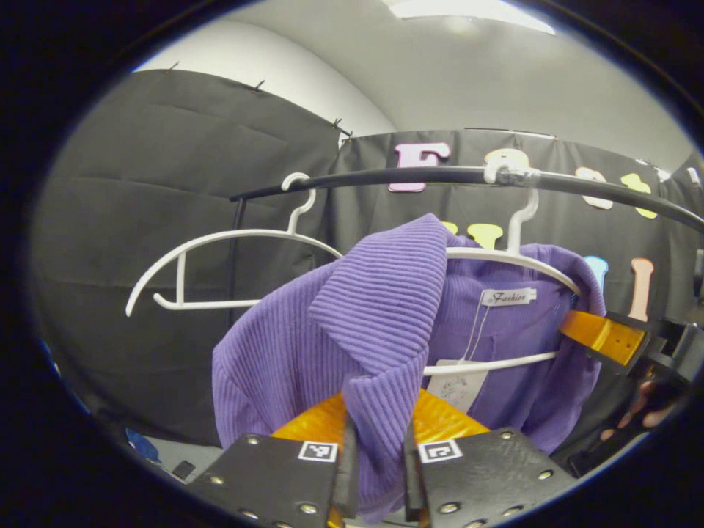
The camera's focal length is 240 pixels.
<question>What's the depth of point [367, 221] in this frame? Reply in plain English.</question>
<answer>The estimated depth of point [367, 221] from the camera is 104.5 cm.</answer>
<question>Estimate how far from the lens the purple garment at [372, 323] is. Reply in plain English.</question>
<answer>The scene depth at the purple garment at [372, 323] is 9.5 cm.</answer>
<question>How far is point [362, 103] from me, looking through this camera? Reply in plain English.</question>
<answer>From the lens, point [362, 103] is about 181.1 cm away.</answer>
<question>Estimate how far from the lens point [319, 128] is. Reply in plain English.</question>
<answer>Point [319, 128] sits 114.7 cm from the camera.</answer>
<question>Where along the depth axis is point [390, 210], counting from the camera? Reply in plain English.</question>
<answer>The camera sees point [390, 210] at a depth of 101.4 cm.</answer>
